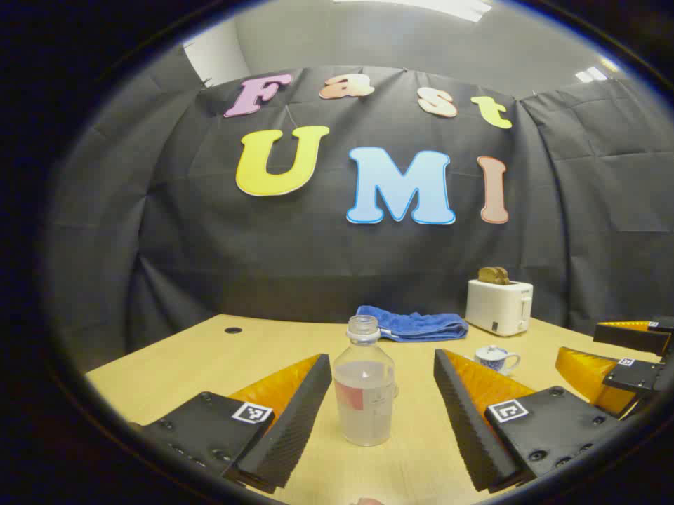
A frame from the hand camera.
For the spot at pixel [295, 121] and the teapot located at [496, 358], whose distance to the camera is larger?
The spot at pixel [295, 121].

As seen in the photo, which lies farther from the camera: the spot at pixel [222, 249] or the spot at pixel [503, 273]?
The spot at pixel [222, 249].

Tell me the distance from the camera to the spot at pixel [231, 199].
Approx. 0.767 m.

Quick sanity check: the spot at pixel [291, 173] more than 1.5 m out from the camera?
No.

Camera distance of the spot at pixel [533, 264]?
Approx. 0.643 m.

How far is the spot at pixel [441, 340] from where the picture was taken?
Approx. 0.517 m.

